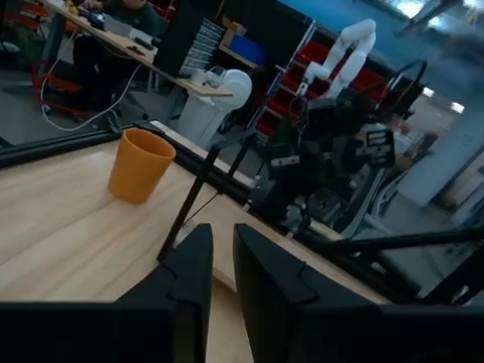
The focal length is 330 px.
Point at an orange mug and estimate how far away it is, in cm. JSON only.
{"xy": [142, 177], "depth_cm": 50.7}
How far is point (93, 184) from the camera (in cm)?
53.1
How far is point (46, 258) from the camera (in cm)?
36.3
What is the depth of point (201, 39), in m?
2.01
